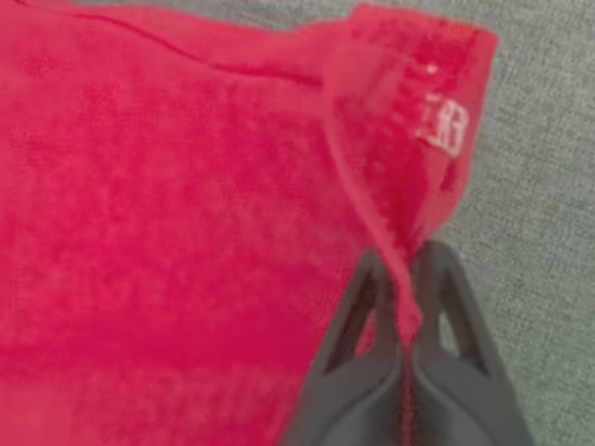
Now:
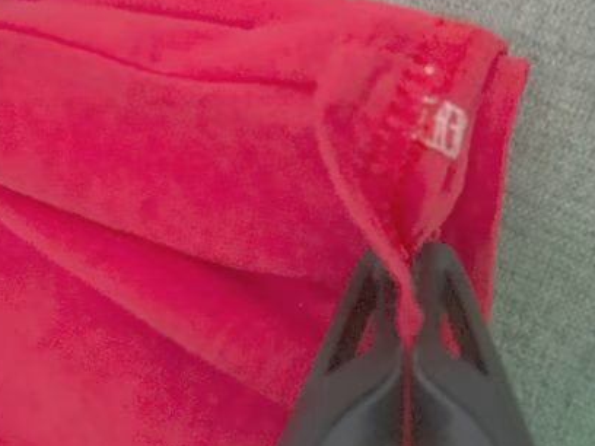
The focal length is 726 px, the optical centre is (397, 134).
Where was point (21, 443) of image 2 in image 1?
out of view
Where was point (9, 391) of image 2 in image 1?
out of view
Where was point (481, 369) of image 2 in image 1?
on the gripper
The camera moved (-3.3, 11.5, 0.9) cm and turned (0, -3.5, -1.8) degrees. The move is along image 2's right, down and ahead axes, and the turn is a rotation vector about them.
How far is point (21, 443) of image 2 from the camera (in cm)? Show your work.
In image 1: out of view, so can't triangulate
Estimated depth: about 13.3 cm
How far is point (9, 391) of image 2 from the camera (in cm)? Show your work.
In image 1: out of view, so can't triangulate
Estimated depth: about 13.5 cm
